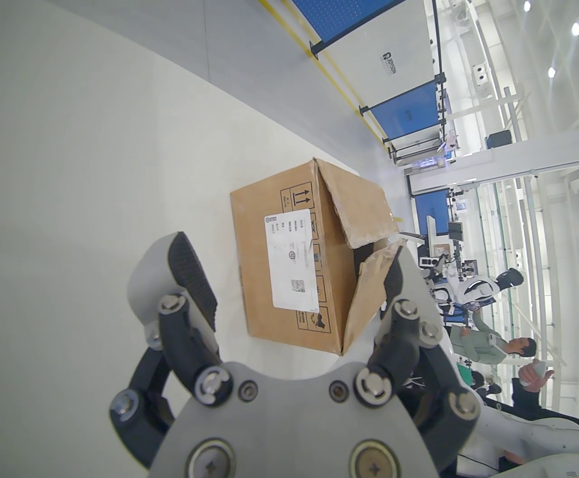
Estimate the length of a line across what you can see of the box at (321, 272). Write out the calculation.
Real span: about 23.6 cm
Endpoints: (307, 162), (331, 351)
Span in the image = sqrt((331 - 307)^2 + (351 - 162)^2) = 191 px
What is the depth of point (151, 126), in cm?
26.1
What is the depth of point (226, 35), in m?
1.163
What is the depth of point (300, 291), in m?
0.295
